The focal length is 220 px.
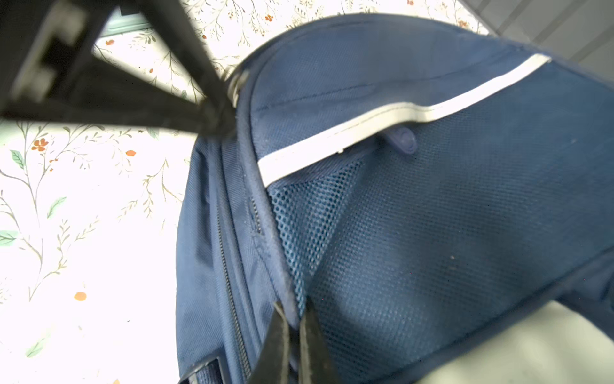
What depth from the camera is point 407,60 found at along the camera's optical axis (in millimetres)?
135

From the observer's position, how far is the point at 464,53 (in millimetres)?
150

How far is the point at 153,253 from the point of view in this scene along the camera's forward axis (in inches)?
7.94

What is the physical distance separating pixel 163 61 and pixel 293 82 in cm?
28.1

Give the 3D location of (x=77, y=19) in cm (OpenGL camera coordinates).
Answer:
(-5.5, 4.0, -5.4)

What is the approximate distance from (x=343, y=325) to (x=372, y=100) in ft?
0.315

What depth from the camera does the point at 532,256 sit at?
0.320ft

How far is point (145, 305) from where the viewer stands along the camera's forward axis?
186mm

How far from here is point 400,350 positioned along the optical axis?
0.301 feet

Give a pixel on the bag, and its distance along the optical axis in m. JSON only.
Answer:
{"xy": [432, 215], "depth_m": 0.102}

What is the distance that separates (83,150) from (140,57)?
13.9cm

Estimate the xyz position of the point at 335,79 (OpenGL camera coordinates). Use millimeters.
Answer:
(20, 50, -108)

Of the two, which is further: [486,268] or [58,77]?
[486,268]

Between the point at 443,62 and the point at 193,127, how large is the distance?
0.160 metres

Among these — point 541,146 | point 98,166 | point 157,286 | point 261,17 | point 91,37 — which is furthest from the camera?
point 261,17

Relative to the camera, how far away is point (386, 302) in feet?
0.312

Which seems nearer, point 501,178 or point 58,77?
point 58,77

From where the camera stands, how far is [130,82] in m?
0.092
